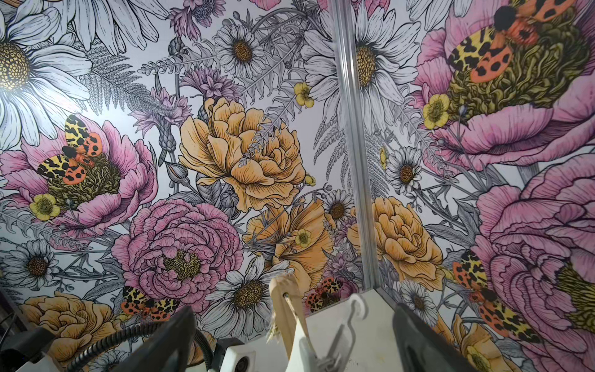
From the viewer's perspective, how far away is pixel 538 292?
0.317 meters

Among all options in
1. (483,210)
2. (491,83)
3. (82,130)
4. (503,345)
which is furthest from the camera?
(82,130)

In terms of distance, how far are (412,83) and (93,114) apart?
27.61 inches

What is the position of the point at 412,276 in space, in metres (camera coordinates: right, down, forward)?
(0.338, 0.215, 0.586)

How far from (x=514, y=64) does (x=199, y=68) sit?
58.1cm

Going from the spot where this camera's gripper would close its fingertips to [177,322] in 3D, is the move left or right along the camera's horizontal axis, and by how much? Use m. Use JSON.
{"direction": "left", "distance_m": 0.045}

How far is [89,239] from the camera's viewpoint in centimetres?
52.6

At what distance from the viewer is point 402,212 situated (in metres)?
0.554

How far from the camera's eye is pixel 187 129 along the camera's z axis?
525 mm

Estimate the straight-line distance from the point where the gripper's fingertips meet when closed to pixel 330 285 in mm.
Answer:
721

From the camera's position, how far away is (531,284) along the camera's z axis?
322 millimetres

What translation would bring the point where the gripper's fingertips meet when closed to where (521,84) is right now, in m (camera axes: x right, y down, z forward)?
(0.303, -0.187, 0.180)

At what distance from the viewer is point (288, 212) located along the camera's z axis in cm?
64.7

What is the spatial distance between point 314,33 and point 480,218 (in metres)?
0.549

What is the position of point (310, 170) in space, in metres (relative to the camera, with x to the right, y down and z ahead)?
(0.057, -0.068, 0.636)

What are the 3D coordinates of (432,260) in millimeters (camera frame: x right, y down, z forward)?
(339, 148, 501)

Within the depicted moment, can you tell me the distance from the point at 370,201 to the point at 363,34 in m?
0.431

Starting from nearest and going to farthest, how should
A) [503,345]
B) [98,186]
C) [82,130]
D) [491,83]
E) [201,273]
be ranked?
[491,83] → [503,345] → [82,130] → [98,186] → [201,273]

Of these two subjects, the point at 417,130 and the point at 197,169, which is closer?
the point at 417,130

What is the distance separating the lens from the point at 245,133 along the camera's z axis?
56.3 cm

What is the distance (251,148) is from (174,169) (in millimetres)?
204

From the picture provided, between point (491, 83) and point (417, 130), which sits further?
point (417, 130)

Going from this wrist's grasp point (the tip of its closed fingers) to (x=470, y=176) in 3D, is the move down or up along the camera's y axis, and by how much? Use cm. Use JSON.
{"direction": "up", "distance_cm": 8.1}

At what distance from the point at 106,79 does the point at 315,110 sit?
502 mm

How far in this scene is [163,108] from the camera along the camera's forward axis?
50.2 centimetres

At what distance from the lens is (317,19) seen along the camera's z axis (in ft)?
1.789

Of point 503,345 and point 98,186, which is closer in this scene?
point 503,345
